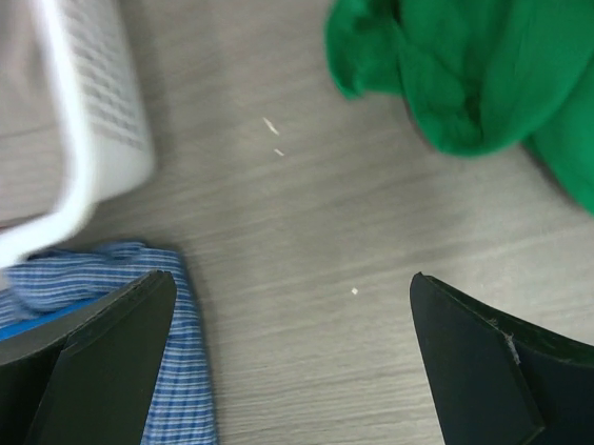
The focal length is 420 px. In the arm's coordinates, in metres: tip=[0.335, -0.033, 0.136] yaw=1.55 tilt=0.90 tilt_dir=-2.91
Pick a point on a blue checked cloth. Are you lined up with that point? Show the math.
Blue checked cloth: pixel (179, 444)
Going straight down, the gripper lands at: (349, 258)
Offset right in the picture ≈ -0.105 m
Offset up in the picture ≈ -0.120 m
Picture right, in the arm's axes = (cos(yaw), sin(yaw)) = (cos(1.55), sin(1.55)) = (0.021, 1.000)
Picture up, in the arm's axes = (-sin(yaw), cos(yaw)) = (-1.000, 0.021)
Move = offset right * picture right + offset up * picture up = -0.105 * (0.021, 1.000) + (-0.120) * (-1.000, 0.021) = (0.118, -0.108) m
Goal = tip + move = (0.335, -0.033) + (0.118, -0.108) = (0.453, -0.141) m
Distance to move = sqrt(0.118^2 + (-0.108)^2) = 0.160 m
Lined up (within 0.02 m)? 0.160 >= 0.02, so no
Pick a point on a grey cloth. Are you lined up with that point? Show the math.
Grey cloth: pixel (13, 155)
Going straight down, the gripper lands at: (349, 258)
Offset right in the picture ≈ -0.187 m
Offset up in the picture ≈ 0.062 m
Picture right, in the arm's axes = (cos(yaw), sin(yaw)) = (cos(1.55), sin(1.55)) = (0.021, 1.000)
Picture up, in the arm's axes = (-sin(yaw), cos(yaw)) = (-1.000, 0.021)
Move = offset right * picture right + offset up * picture up = -0.187 * (0.021, 1.000) + 0.062 * (-1.000, 0.021) = (-0.066, -0.186) m
Goal = tip + move = (0.335, -0.033) + (-0.066, -0.186) = (0.269, -0.219) m
Distance to move = sqrt((-0.066)^2 + (-0.186)^2) = 0.197 m
Lined up (within 0.02 m)? 0.197 >= 0.02, so no
